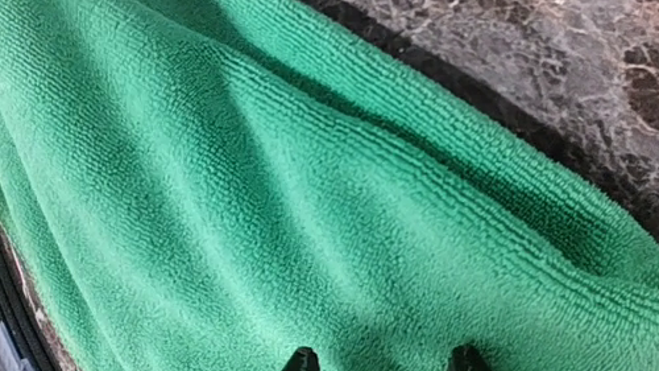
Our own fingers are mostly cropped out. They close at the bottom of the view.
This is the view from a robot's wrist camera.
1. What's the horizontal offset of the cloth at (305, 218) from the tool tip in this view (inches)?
About 0.7 inches to the left.
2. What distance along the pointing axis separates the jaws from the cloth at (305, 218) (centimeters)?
About 2.1 centimeters along the axis.
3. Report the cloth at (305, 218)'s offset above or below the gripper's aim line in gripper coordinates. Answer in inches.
Move the gripper 1.1 inches up.
